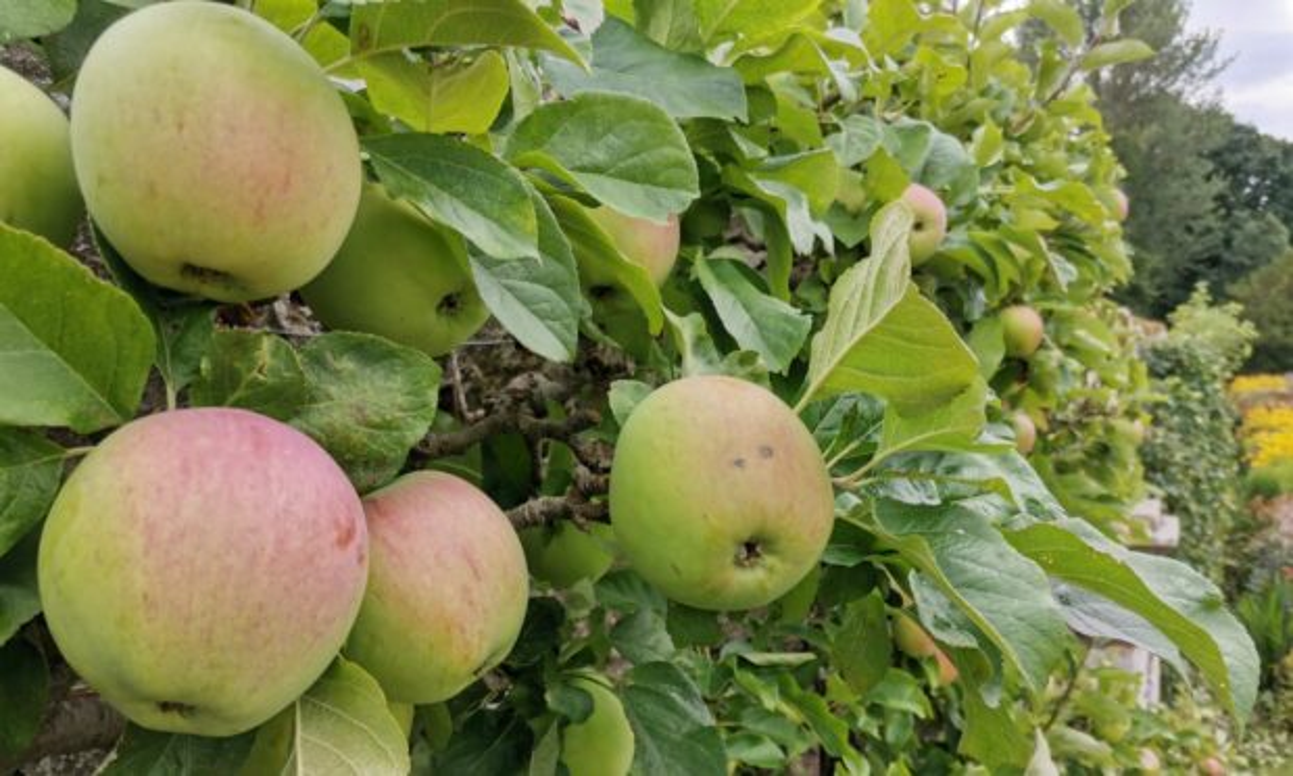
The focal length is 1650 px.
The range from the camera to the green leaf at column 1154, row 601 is 51.3 centimetres.
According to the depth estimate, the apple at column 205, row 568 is 39.9 centimetres from the camera.
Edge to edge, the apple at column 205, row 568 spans 8.0 centimetres.
